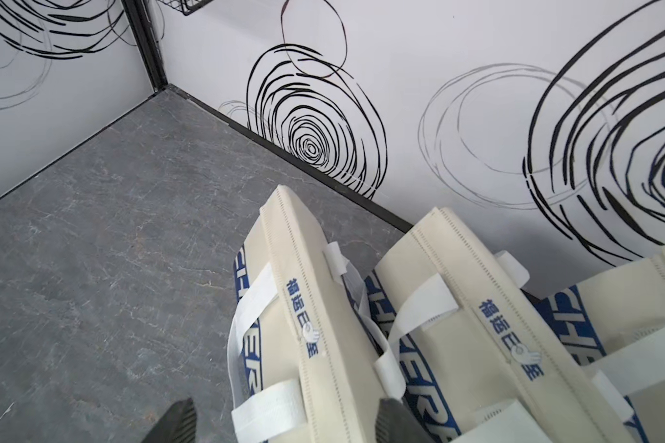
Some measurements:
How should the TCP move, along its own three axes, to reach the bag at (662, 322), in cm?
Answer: 27.4 right, 7.7 down, 12.6 forward
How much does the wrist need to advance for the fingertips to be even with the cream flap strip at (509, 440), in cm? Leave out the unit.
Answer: 6.5
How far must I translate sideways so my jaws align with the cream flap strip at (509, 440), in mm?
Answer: 136 right
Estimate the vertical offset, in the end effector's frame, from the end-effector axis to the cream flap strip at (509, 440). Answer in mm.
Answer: 111 down
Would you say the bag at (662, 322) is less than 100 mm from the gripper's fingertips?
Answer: no
